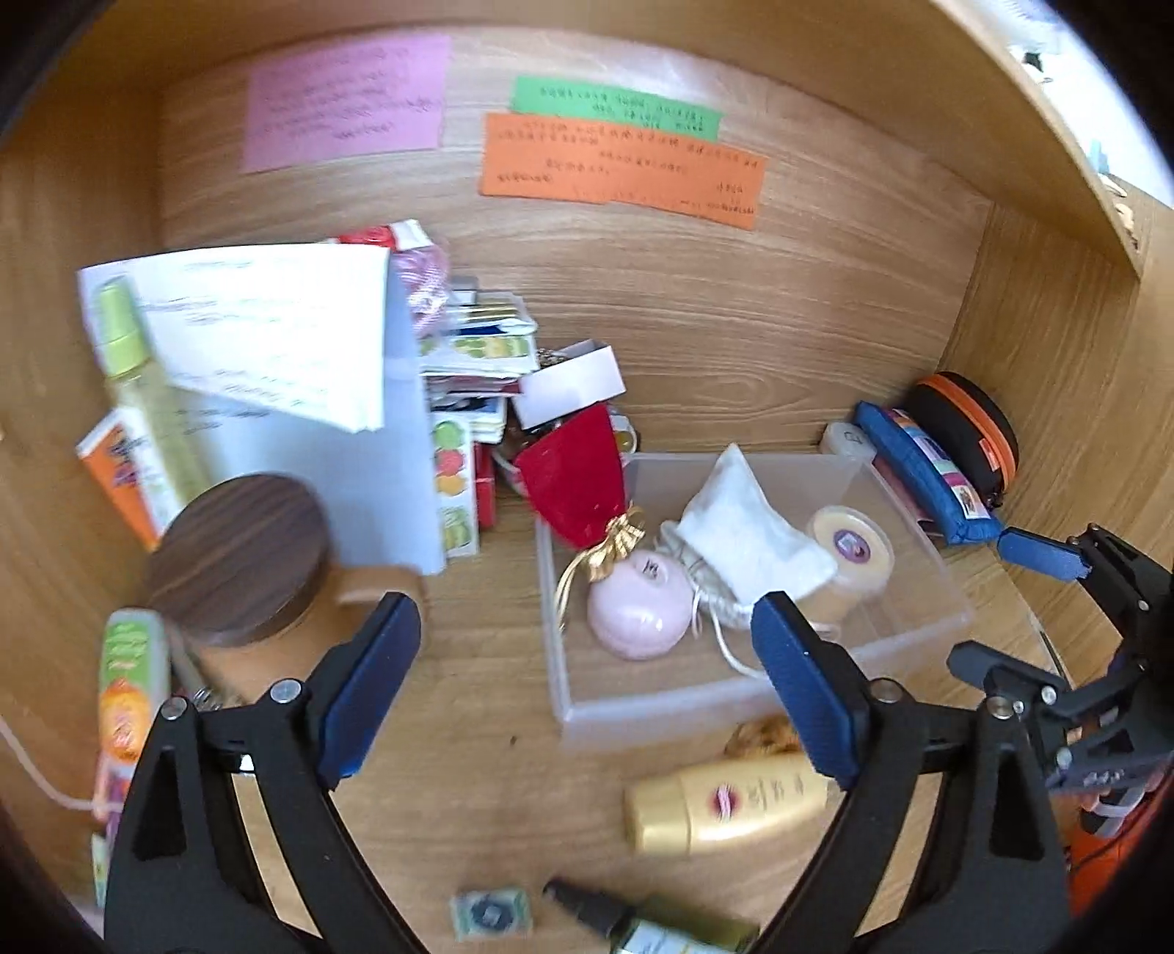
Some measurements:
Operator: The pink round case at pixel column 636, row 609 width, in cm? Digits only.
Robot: 6.3
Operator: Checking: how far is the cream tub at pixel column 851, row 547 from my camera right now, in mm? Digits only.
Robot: 246
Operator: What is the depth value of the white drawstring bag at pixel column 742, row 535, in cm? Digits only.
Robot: 24.3
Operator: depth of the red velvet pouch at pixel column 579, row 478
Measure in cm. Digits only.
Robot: 23.6
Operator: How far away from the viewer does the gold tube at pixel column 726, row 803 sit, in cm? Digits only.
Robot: 16.2
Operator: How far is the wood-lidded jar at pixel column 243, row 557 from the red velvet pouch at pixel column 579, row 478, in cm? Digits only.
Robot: 16.6
